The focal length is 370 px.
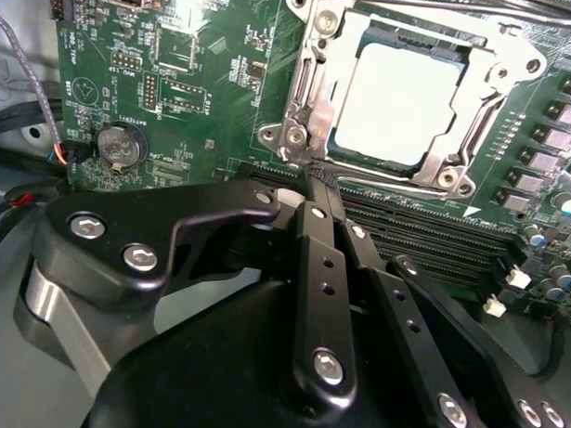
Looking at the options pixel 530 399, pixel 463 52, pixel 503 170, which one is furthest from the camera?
pixel 503 170

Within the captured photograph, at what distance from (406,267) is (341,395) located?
0.069 meters

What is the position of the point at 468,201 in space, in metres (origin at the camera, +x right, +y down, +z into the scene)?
(0.087, -0.006, 0.173)

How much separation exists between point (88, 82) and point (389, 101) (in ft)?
0.430

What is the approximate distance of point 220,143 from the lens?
17.1 cm

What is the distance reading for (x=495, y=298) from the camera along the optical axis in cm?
18.1

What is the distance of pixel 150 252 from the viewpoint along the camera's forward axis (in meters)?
0.078

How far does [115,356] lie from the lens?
67 millimetres

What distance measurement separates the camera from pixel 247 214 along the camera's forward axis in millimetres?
108

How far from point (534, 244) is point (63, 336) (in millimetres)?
190

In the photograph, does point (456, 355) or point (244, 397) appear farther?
point (456, 355)

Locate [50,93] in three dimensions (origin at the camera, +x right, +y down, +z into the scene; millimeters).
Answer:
(-116, -60, 179)

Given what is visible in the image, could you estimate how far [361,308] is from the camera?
0.099m

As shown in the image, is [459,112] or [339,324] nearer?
[339,324]

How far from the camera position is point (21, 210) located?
172 mm

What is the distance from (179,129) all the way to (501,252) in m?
0.167

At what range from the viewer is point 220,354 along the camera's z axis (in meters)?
0.066

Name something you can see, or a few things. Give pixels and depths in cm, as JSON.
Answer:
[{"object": "green motherboard", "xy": [205, 110], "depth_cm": 16.3}, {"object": "thin metal lever rod", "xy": [455, 6], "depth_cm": 13.2}, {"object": "cpu cover", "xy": [308, 76], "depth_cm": 14.5}, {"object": "coin battery", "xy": [119, 144], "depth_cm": 16.9}]
